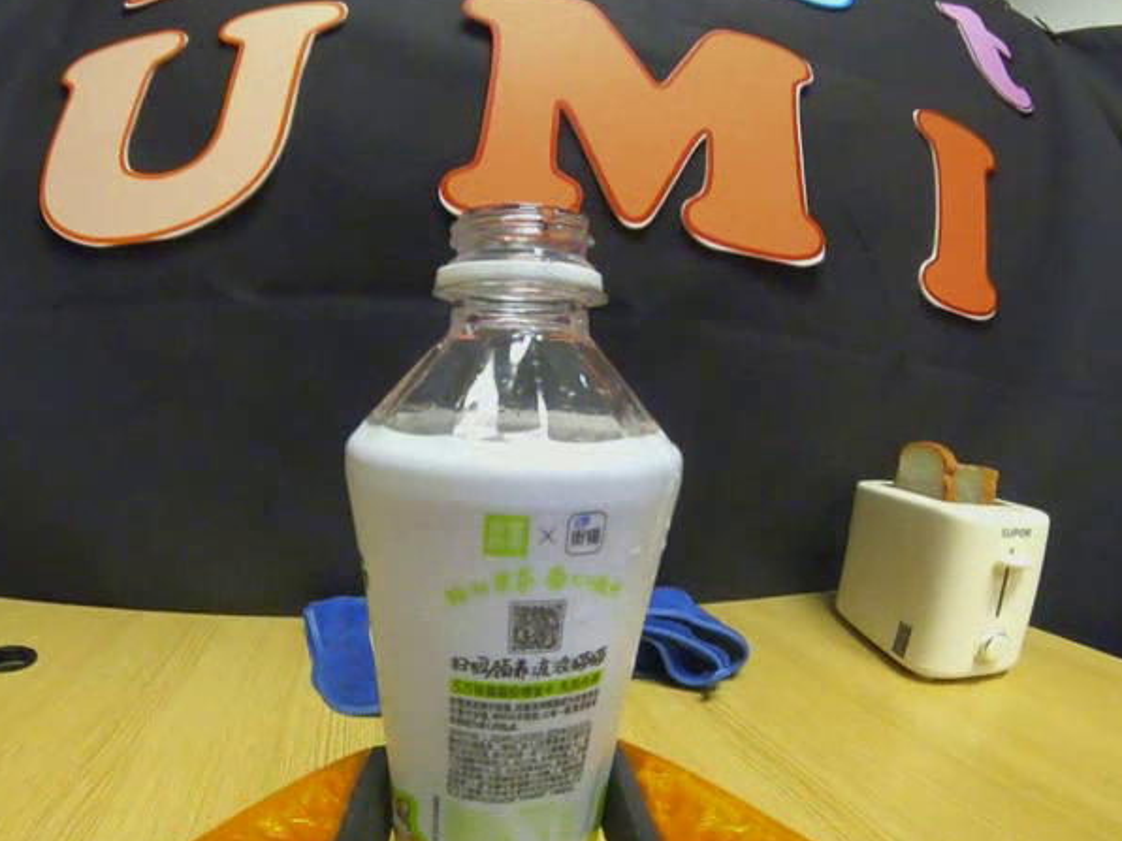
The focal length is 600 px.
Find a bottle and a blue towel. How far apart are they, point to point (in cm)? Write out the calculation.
Bottle: at (511, 454), depth ≈ 7.8 cm
Blue towel: at (693, 651), depth ≈ 40.6 cm
Gap in the image plane ≈ 19.8 cm
Depth gap = 40.6 − 7.8 = 32.8 cm
Distance = √(gap in the image plane² + depth gap²) = √(19.8² + 32.8²) = 38.3 cm
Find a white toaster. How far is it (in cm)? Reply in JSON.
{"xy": [945, 557], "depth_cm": 37.8}
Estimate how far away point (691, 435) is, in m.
0.51
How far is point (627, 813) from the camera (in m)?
0.10
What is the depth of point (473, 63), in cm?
40.0
